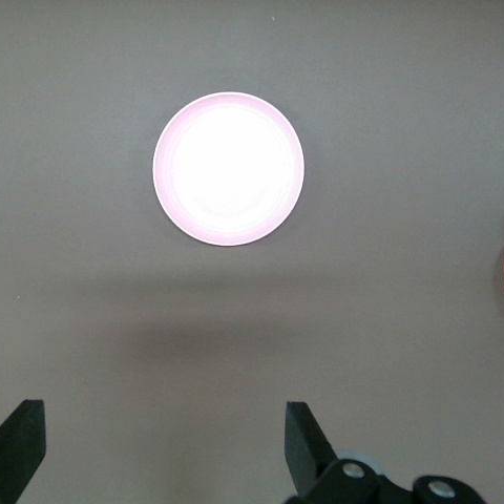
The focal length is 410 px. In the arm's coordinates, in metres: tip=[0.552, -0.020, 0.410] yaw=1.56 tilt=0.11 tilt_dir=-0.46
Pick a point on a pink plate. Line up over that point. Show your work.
Pink plate: pixel (229, 154)
Where the gripper would land: (198, 246)
Gap right in the picture: about 0.044 m
Gap up in the picture: about 0.123 m
Picture right, in the arm's axes = (cos(yaw), sin(yaw)) = (cos(1.56), sin(1.56)) = (0.011, 1.000)
Picture up, in the arm's axes = (-sin(yaw), cos(yaw)) = (-1.000, 0.011)
Move = gap right * picture right + gap up * picture up = 0.044 * (0.011, 1.000) + 0.123 * (-1.000, 0.011) = (-0.123, 0.045) m
Goal = tip + move = (0.552, -0.020) + (-0.123, 0.045) = (0.429, 0.025) m
Distance to move = sqrt((-0.123)^2 + 0.045^2) = 0.131 m
Lined up to begin with (within 0.02 m)? 0.131 >= 0.02, so no
